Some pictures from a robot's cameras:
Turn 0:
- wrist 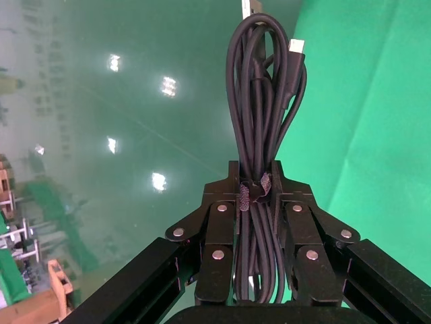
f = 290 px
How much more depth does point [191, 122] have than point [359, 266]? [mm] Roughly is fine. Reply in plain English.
Depth-wise, point [191, 122] exceeds point [359, 266] by 430 millimetres.
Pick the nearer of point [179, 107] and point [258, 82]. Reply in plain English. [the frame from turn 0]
Looking at point [179, 107] and point [258, 82], the camera sits closer to point [258, 82].
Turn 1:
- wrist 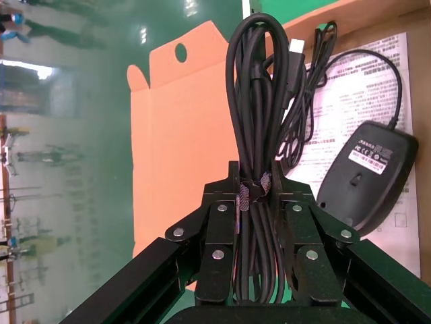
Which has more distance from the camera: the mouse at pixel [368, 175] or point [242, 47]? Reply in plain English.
In terms of distance to the camera, between point [242, 47] and the mouse at pixel [368, 175] the larger belongs to the mouse at pixel [368, 175].
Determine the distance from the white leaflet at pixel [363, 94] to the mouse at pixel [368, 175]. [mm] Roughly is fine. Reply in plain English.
The straight-line distance between the white leaflet at pixel [363, 94] and the mouse at pixel [368, 175] is 72 millimetres.
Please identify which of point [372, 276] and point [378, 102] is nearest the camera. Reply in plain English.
Out of point [372, 276] and point [378, 102], closest to the camera is point [372, 276].
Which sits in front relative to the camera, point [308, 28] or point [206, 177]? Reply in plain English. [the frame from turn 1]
From the camera's viewpoint, the closer of point [308, 28] and point [206, 177] is point [308, 28].
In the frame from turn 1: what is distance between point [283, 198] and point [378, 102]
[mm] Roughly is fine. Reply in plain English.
Point [378, 102] lies at a distance from point [283, 198] of about 163 millimetres.
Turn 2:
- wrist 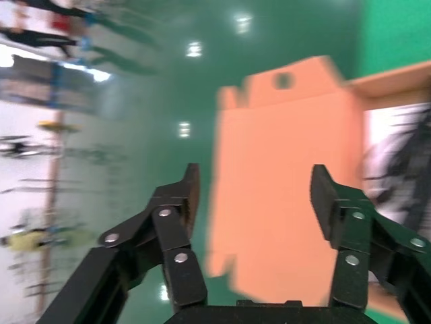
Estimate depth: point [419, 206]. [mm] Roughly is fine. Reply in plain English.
By my estimate, point [419, 206] is 264 millimetres from the camera.
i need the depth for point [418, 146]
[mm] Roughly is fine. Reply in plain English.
The estimated depth of point [418, 146] from the camera is 268 millimetres.
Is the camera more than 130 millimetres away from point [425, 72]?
yes
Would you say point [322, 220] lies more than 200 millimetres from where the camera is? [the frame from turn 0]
no
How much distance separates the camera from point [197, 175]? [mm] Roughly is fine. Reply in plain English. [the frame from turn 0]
Point [197, 175] appears at a camera distance of 543 millimetres.
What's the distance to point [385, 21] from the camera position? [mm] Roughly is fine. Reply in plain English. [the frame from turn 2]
The camera's distance to point [385, 21] comes out to 316 millimetres.
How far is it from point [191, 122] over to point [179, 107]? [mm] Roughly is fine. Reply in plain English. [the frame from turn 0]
The segment joining point [191, 122] and point [179, 107] has a length of 38 millimetres.
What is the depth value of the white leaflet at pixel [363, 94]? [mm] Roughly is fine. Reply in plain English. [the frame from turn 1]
The scene depth at the white leaflet at pixel [363, 94] is 242 millimetres.
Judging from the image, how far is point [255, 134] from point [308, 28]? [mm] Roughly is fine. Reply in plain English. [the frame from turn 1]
Point [308, 28] lies at a distance from point [255, 134] of about 144 millimetres.
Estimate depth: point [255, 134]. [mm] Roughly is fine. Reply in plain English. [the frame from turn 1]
The picture puts point [255, 134] at a depth of 151 millimetres.
